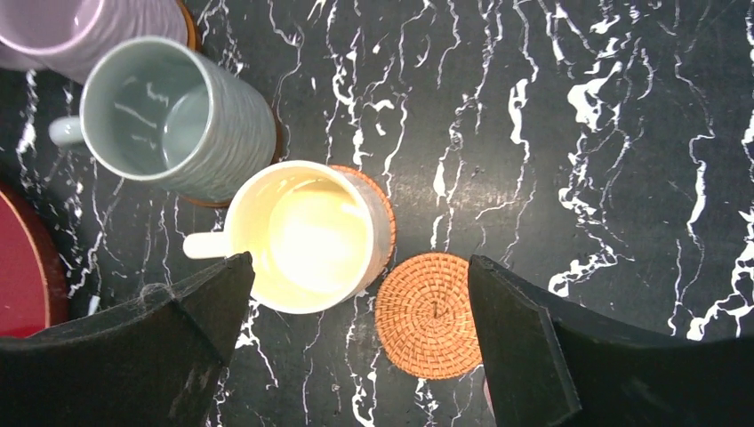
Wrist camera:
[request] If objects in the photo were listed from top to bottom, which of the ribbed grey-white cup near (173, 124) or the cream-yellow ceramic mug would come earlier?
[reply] the ribbed grey-white cup
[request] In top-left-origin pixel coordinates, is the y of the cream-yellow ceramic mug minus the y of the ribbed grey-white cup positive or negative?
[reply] positive
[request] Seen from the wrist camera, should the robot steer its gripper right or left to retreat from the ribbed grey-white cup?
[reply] right
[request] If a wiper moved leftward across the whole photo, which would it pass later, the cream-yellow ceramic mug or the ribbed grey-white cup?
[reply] the ribbed grey-white cup
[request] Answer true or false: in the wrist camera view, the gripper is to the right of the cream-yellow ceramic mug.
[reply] true
